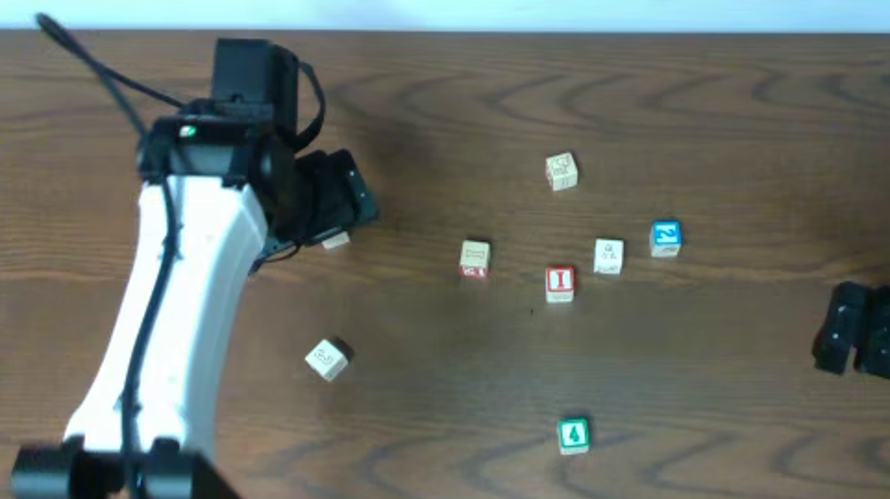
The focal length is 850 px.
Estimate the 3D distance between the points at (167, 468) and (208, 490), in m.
0.027
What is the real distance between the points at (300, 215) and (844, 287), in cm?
42.2
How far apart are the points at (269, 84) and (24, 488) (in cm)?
32.3
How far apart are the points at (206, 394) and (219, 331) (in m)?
0.041
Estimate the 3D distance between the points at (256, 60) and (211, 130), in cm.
8.6
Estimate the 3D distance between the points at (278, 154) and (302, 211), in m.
0.111
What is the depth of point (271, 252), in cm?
71.2
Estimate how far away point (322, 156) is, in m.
0.718
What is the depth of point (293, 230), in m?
0.685
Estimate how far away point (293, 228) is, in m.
0.680
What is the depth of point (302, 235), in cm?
71.4
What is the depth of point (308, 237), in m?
0.714
